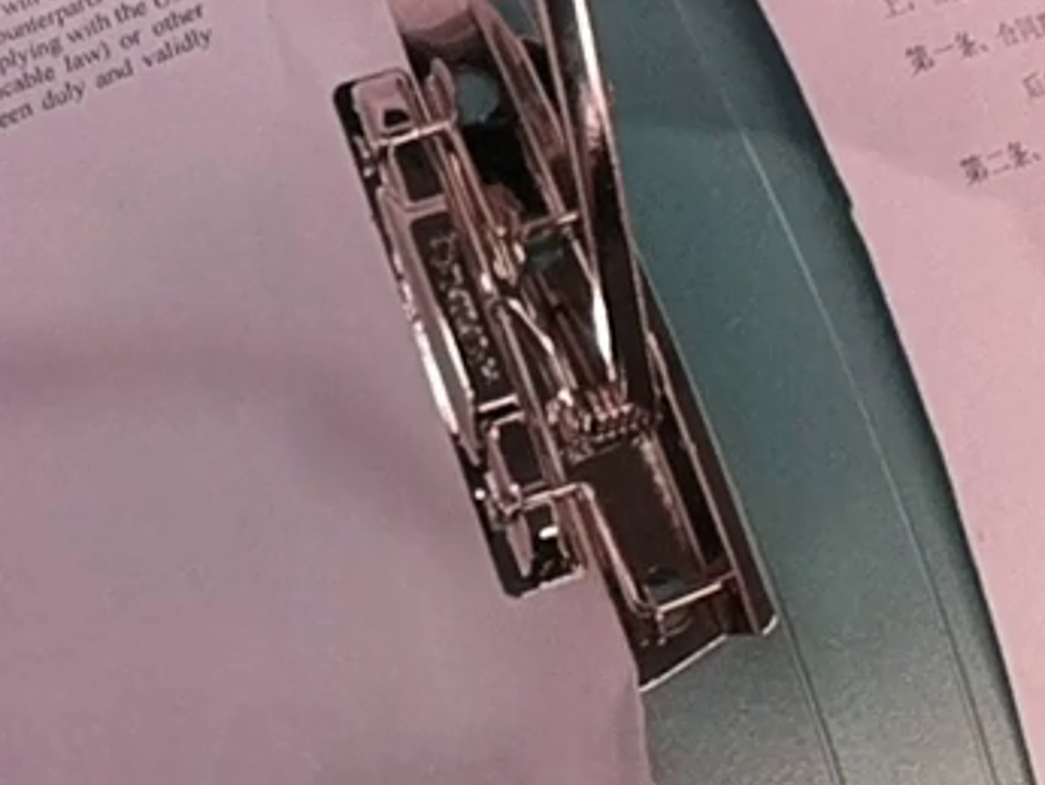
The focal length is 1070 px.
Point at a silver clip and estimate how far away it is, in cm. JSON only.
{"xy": [486, 162], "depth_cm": 13.1}
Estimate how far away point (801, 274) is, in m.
0.128
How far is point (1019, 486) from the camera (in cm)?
12.3
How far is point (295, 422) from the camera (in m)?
0.127
